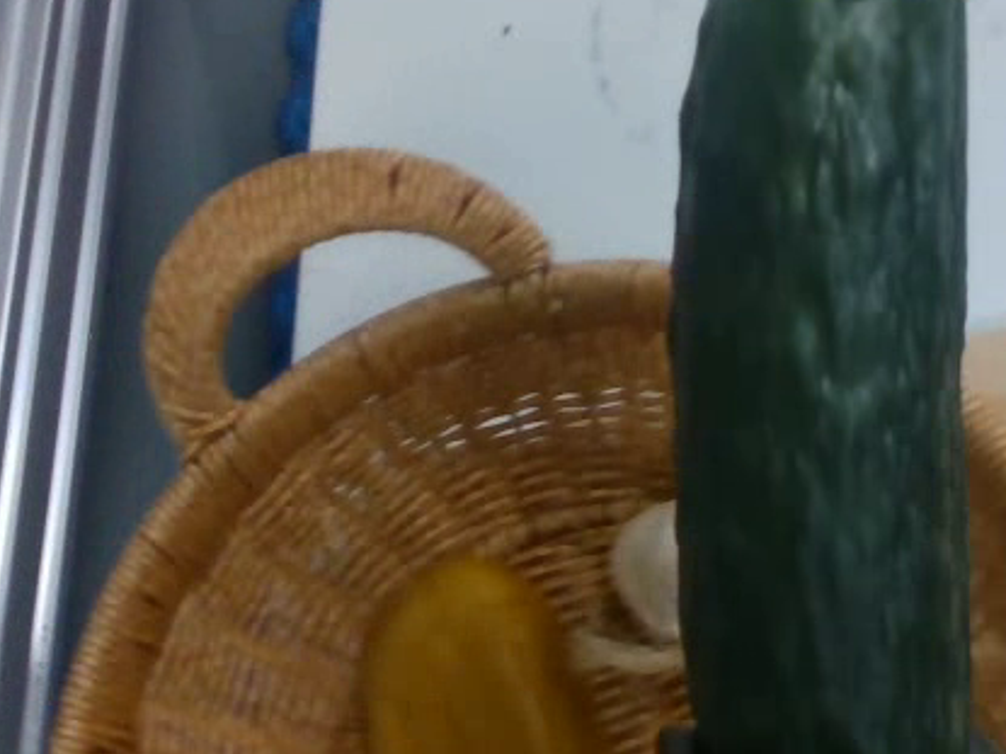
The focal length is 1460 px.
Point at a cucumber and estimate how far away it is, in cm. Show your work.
Location: (825, 500)
Endpoints: (681, 500), (967, 498)
Size in the image = √((967 - 681)² + (500 - 498)²) = 286 px
Actual size ≈ 3.0 cm
Distance from the camera = focal length · actual size / size in the image = 1460 · 3.0 / 286 = 15.3 cm
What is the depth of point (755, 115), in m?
0.146
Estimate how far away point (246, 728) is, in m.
0.407
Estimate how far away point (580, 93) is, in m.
0.476
